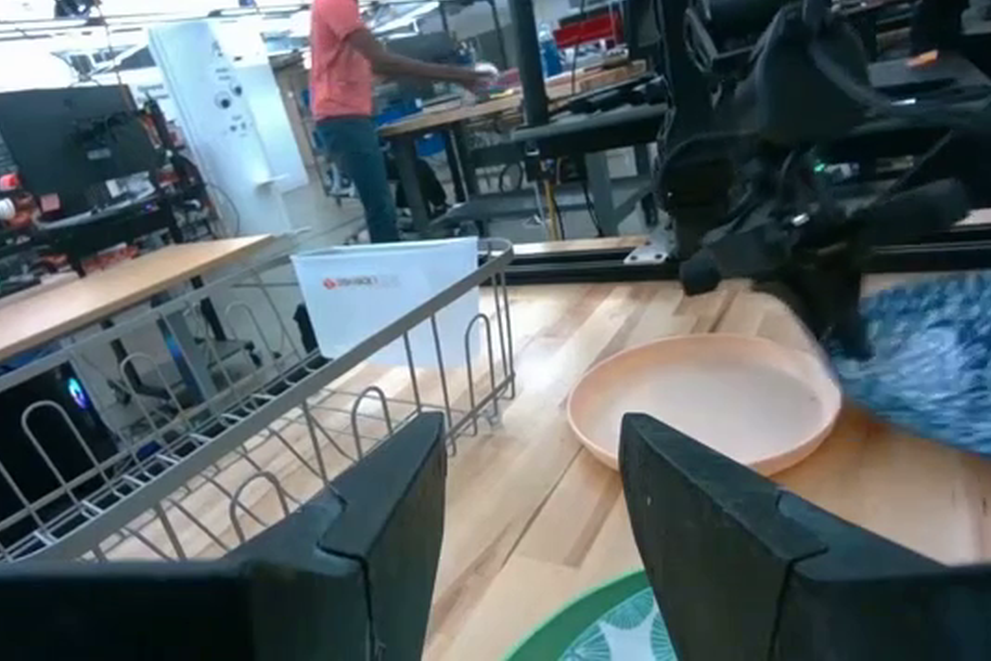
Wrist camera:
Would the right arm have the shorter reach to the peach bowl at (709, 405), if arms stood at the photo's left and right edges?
yes
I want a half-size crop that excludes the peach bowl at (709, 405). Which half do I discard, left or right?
right
